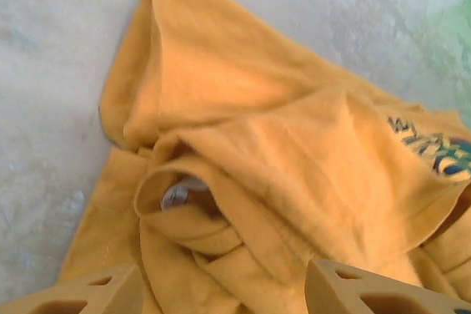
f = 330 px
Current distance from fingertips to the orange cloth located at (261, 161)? 5.5 centimeters.
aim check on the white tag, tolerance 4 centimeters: Yes.
